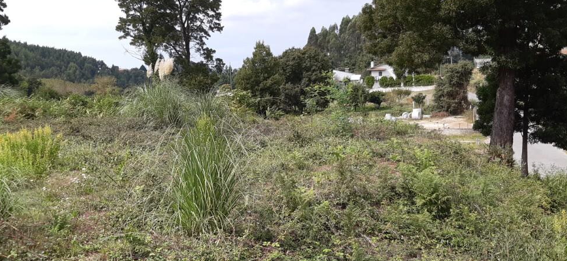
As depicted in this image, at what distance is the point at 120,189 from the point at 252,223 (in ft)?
5.38

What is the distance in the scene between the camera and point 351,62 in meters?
69.4

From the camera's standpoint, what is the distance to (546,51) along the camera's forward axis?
8927 mm

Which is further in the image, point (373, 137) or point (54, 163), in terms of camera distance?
point (373, 137)

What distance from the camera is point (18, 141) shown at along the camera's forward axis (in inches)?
206

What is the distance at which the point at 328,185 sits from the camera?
4.24 metres

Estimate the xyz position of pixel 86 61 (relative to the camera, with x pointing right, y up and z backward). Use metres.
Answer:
(-37.05, 12.95, -75.48)

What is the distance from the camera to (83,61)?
7529cm

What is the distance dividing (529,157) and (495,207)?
12153 millimetres

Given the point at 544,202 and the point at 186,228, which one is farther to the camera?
the point at 544,202

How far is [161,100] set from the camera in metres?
7.49

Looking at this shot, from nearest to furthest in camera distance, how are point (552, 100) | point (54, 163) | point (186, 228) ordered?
point (186, 228) < point (54, 163) < point (552, 100)

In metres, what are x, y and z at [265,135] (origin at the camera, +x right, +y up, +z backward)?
(-0.33, -0.08, -7.12)

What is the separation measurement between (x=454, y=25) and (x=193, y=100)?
507cm

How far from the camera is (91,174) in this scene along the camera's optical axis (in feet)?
15.1

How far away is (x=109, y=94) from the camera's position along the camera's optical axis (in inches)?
456

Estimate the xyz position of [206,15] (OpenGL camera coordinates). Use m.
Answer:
(-6.07, 9.01, -31.56)

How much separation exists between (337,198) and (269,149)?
1.64 m

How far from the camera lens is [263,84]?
2310cm

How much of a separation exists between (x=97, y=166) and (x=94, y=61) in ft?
269

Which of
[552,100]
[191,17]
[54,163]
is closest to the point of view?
[54,163]

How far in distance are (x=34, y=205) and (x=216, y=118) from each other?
1.98m

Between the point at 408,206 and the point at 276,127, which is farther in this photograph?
the point at 276,127
